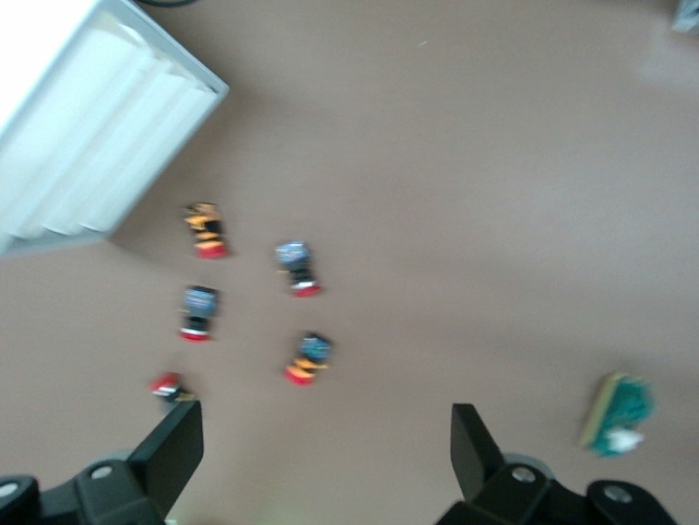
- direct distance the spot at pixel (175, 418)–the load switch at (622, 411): 68 cm.
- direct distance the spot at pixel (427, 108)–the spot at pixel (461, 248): 20 cm.
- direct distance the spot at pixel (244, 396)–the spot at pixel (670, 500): 70 cm.
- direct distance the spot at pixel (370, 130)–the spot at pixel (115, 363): 52 cm.
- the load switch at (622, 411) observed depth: 61 cm.
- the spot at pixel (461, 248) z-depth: 62 cm.
